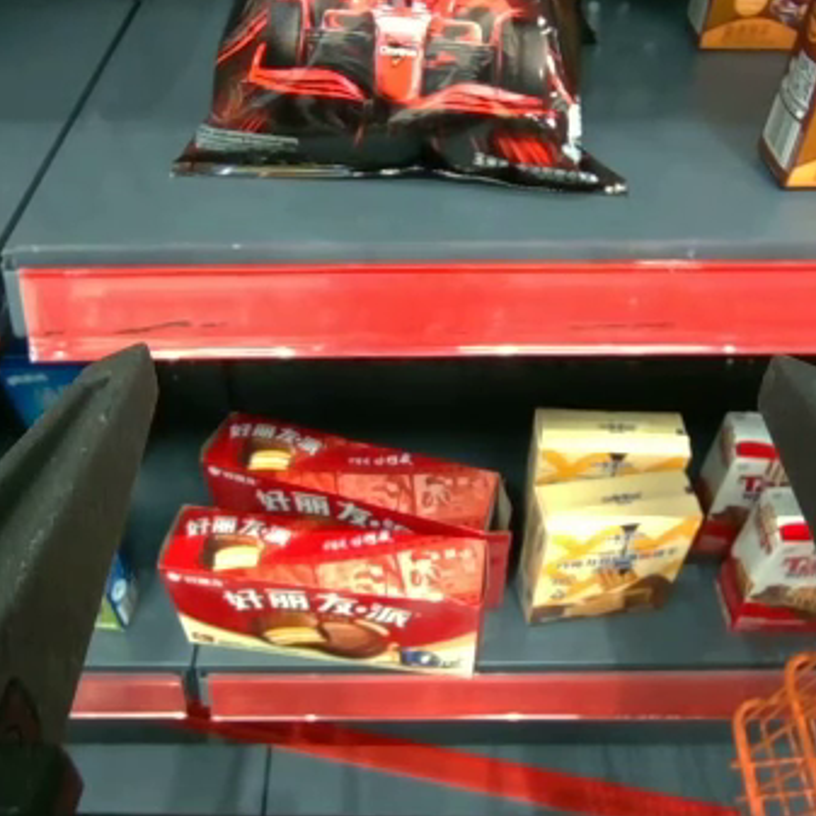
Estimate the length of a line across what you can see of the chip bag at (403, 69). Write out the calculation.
True size ≈ 16.8 cm
Edges: (216, 61), (579, 78)
Size in pixels = √((579 - 216)² + (78 - 61)²) = 363 px
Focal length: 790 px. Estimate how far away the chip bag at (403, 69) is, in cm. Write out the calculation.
Distance from the camera = focal length · true size / size in pixels = 790 · 16.8 / 363 = 36.6 cm
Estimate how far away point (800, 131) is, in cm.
37.3
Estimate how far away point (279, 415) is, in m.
0.794
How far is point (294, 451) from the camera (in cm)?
66.7
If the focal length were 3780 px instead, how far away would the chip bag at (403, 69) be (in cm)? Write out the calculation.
Distance from the camera = focal length · true size / size in pixels = 3780 · 16.8 / 363 = 174.9 cm
